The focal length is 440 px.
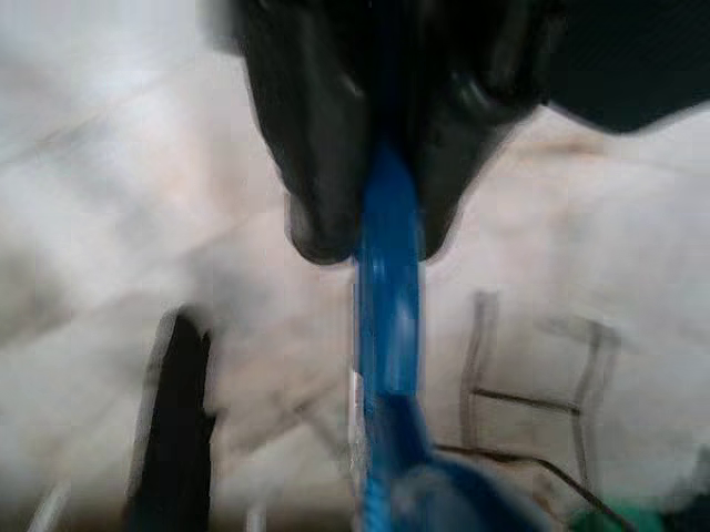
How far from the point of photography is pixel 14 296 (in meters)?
0.881

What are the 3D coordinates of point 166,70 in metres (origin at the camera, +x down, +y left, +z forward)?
(-0.315, 0.294, 0.681)

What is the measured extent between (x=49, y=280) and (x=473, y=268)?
882 mm

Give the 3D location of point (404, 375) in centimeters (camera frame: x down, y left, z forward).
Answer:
(1.7, -0.8, 7.1)

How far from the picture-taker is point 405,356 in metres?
0.071

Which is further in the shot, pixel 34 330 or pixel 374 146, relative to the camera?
pixel 34 330

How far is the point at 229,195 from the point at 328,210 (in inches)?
31.14

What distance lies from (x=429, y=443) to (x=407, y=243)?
0.032 meters

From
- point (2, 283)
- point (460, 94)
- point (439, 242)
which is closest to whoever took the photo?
point (460, 94)

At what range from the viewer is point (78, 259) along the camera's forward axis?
2.802 feet

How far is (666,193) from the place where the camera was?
0.944 metres

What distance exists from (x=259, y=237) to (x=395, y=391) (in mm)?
832

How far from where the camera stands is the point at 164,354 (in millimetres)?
784

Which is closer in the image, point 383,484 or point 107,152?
point 383,484

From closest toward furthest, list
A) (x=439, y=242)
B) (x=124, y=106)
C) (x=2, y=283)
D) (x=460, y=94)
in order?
(x=460, y=94) → (x=439, y=242) → (x=124, y=106) → (x=2, y=283)

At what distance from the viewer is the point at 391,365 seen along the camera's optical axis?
0.071 m

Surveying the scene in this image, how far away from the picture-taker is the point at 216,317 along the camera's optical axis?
976 millimetres

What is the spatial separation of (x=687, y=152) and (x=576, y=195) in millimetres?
235

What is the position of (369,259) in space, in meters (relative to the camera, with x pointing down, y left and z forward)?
(-0.002, -0.002, 0.068)

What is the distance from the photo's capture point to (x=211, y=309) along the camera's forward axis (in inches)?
37.86

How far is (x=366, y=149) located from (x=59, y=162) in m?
0.862

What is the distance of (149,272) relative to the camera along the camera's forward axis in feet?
2.908
